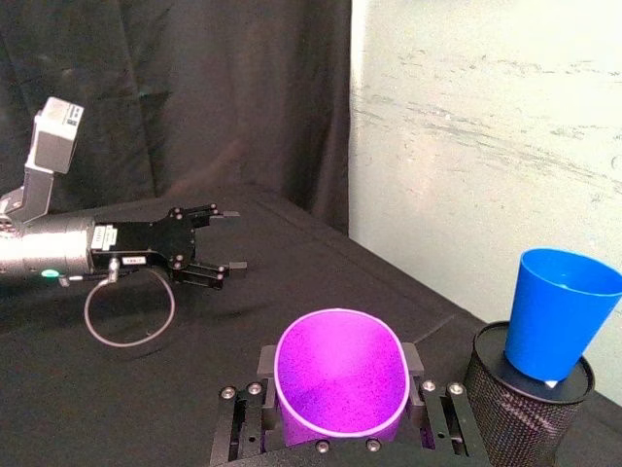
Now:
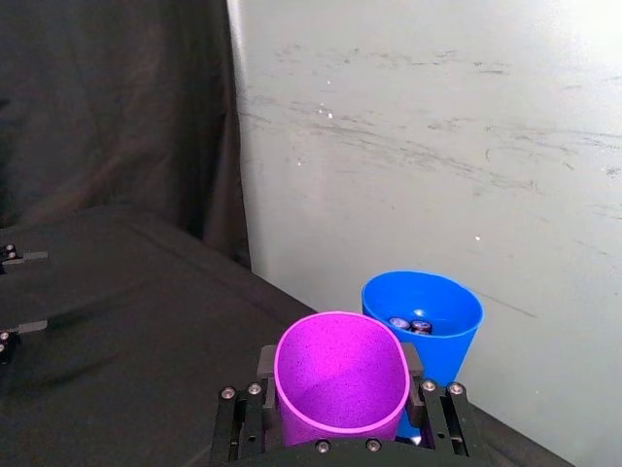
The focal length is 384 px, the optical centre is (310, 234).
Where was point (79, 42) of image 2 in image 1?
[235, 44]
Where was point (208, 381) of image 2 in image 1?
hidden
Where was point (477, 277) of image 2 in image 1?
hidden
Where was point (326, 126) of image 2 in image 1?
[441, 127]
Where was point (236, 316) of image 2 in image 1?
[363, 285]
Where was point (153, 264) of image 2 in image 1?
[285, 236]
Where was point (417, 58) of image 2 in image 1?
[548, 67]
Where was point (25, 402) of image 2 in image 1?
[212, 324]
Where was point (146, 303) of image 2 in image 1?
[286, 266]
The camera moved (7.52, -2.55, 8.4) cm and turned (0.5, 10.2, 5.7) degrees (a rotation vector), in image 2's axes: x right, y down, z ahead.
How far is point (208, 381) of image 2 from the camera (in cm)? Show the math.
Same point in image 1: hidden, so can't triangulate
Depth by eye ≈ 37.4 cm
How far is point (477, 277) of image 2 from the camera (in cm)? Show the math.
Same point in image 1: hidden, so can't triangulate
Depth by eye ≈ 60.5 cm
